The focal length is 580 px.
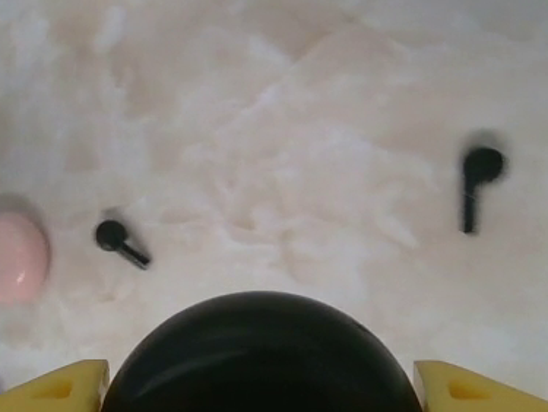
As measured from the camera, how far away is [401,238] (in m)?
0.230

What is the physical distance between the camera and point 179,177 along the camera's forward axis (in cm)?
27.1

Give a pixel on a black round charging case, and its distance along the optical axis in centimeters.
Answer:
(262,399), 7.7 centimeters

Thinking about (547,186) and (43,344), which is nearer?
(547,186)

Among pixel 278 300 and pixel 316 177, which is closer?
pixel 278 300

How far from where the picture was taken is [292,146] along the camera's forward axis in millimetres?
247

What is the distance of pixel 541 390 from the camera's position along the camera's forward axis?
8.29 inches

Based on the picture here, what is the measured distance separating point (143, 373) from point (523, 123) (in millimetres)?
179

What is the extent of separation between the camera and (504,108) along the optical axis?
21.3cm

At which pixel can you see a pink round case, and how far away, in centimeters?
(8, 254), 29.1 centimeters

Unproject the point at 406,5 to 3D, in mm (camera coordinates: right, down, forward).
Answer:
(53, -80, 227)

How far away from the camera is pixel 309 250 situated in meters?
0.245

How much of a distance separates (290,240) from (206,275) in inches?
1.76

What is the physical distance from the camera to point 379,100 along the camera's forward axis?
232 mm

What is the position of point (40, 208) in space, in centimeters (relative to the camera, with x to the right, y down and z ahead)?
(-12.6, 0.1, 30.6)

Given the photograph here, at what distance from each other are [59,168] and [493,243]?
0.707ft

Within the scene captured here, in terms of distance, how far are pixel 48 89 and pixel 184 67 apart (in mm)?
86

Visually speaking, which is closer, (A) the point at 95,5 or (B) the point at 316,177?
(B) the point at 316,177

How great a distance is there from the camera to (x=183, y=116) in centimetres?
26.9
